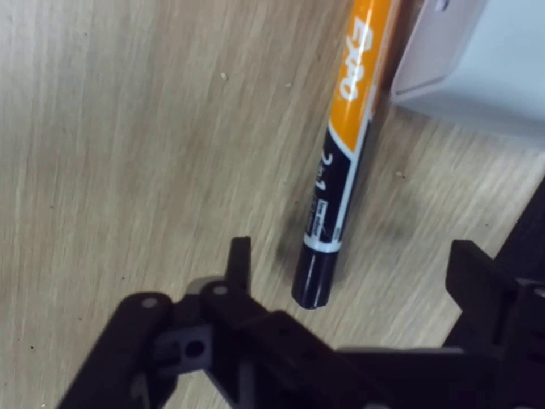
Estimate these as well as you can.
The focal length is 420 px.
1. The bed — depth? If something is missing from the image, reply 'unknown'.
unknown
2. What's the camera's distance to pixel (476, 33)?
around 95 mm
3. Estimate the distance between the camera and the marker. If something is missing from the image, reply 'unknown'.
around 151 mm
